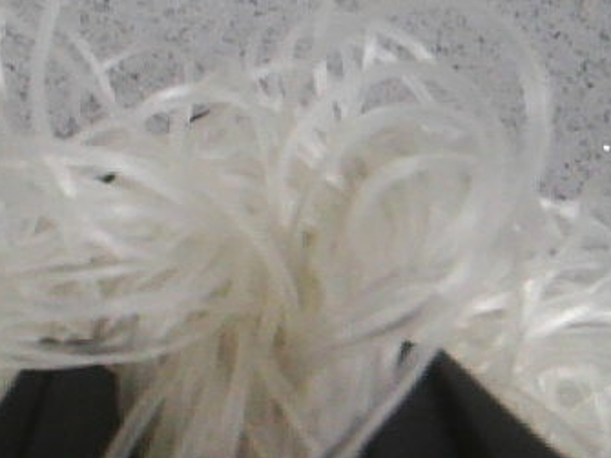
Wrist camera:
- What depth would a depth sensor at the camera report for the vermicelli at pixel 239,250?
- approximately 0.120 m
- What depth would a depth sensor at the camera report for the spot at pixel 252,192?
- approximately 0.127 m
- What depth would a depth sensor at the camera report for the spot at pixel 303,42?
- approximately 0.256 m
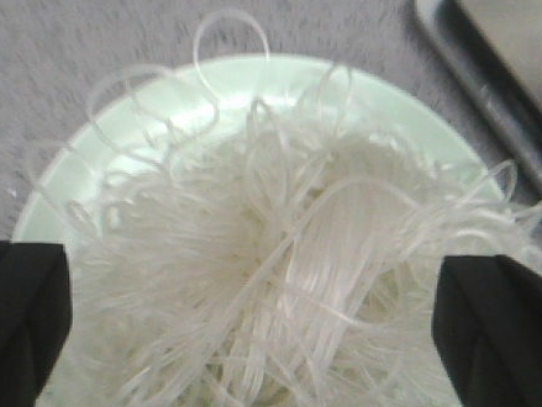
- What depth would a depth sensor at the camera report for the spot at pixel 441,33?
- approximately 0.258 m
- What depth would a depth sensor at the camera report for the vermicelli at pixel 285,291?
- approximately 0.169 m
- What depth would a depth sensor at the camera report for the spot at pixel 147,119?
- approximately 0.242 m
